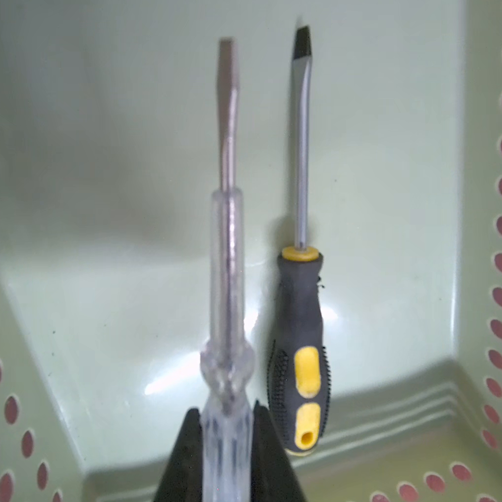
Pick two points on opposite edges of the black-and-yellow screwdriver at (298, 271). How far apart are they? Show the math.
Physical size ≈ 16.0 cm
Edge pixels: (298, 29), (298, 454)
Size in pixels = 454 − 29 = 425 px
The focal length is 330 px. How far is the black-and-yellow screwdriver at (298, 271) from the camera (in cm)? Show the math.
Depth = focal length × physical size / size in pixels = 330 × 16.0 / 425 = 12.4 cm
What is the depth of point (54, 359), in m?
0.139
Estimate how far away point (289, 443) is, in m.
0.141
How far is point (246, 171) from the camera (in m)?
0.131
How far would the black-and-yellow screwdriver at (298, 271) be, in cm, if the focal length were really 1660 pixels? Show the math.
Depth = focal length × physical size / size in pixels = 1660 × 16.0 / 425 = 62.5 cm
